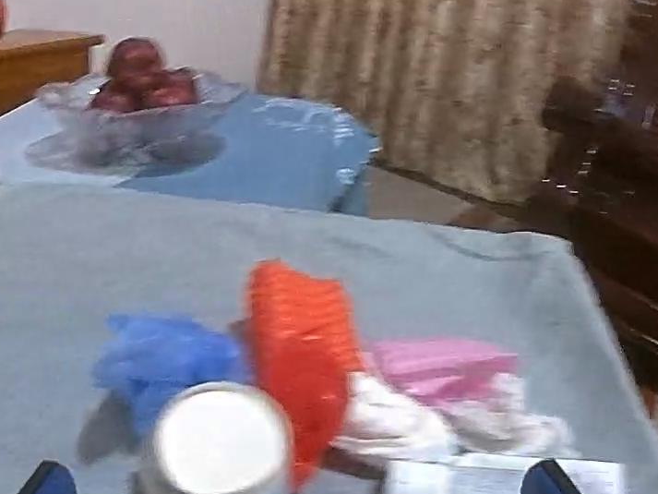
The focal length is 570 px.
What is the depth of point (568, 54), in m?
1.74
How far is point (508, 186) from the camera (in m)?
2.09
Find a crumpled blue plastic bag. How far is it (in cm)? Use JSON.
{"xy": [158, 357], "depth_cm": 27.5}
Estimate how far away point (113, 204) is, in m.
0.52
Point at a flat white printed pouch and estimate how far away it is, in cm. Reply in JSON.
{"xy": [481, 491], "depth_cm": 26.4}
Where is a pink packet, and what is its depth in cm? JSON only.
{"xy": [439, 362], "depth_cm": 32.4}
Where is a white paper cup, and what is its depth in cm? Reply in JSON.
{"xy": [224, 463], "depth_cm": 19.8}
